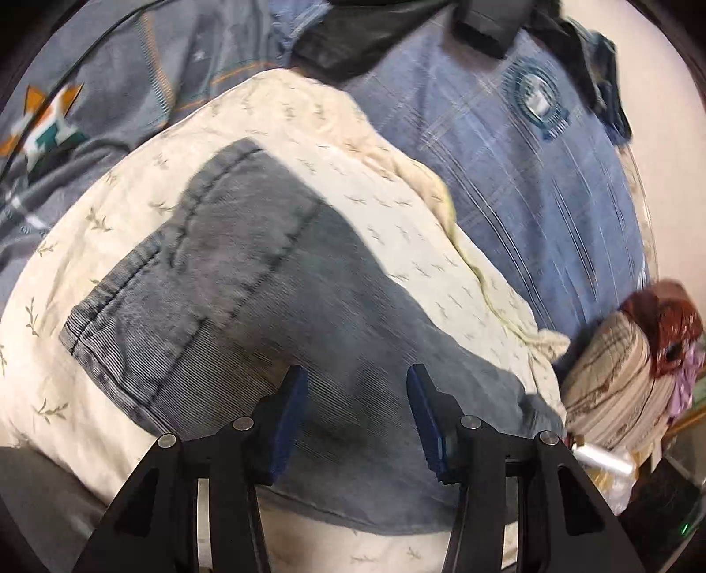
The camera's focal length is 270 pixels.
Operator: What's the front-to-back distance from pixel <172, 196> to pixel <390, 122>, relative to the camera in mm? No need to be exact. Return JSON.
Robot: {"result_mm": 185}
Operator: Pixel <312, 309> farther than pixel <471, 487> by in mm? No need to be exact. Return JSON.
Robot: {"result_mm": 85}
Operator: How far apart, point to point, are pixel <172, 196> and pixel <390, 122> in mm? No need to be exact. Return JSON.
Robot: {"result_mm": 330}
